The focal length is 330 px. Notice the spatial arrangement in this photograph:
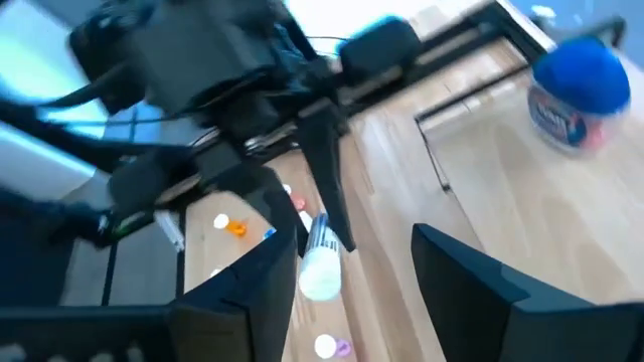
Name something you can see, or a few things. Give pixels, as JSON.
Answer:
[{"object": "tube", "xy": [322, 263]}]

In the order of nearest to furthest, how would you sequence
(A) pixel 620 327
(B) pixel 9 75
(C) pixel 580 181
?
(A) pixel 620 327 → (C) pixel 580 181 → (B) pixel 9 75

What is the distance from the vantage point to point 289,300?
9.2 centimetres

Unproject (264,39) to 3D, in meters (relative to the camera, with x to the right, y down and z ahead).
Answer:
(-0.031, -0.069, 0.158)

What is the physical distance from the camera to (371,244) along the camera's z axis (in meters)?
0.500

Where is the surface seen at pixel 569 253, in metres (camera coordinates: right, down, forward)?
(0.196, 0.060, 0.262)

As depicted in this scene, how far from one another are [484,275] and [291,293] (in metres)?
0.052

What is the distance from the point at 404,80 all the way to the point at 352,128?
0.425 feet

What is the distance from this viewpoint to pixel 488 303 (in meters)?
0.064

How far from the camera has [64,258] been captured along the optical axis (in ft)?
7.140

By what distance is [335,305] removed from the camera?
482mm

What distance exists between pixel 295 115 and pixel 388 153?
0.390 m

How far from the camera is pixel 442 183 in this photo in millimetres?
492

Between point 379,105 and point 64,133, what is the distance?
1.762 ft

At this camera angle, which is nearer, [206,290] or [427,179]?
[206,290]

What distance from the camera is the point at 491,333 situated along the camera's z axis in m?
0.063

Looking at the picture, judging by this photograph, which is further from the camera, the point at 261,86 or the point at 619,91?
the point at 619,91

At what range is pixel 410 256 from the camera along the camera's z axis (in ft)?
1.532
